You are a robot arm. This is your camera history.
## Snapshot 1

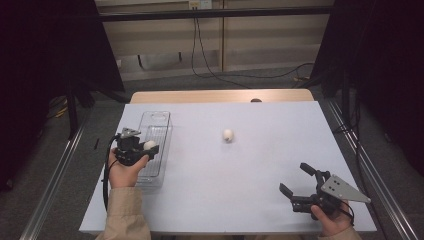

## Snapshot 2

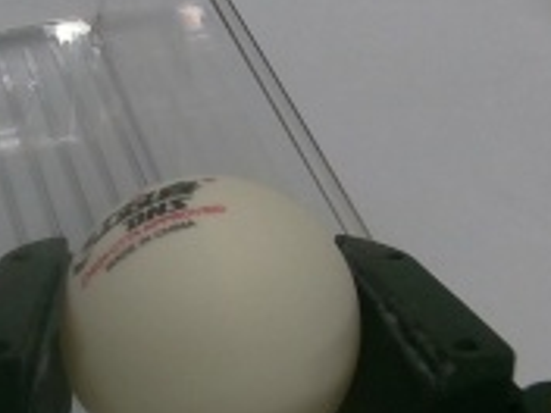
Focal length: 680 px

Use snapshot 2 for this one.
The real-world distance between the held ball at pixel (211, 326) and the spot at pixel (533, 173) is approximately 20.6 cm.
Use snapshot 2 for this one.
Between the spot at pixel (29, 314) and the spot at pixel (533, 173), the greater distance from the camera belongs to the spot at pixel (533, 173).
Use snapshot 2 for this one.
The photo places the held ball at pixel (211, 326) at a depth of 7.2 cm.
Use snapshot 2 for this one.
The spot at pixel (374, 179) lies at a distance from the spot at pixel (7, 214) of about 11.9 cm.
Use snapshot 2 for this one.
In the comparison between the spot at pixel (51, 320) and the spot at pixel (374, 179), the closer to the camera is the spot at pixel (51, 320).
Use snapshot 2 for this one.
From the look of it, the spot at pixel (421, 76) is 27.0 cm from the camera.
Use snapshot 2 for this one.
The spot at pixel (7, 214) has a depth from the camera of 19.2 cm.
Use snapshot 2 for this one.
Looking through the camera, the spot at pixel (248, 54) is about 25.5 cm away.
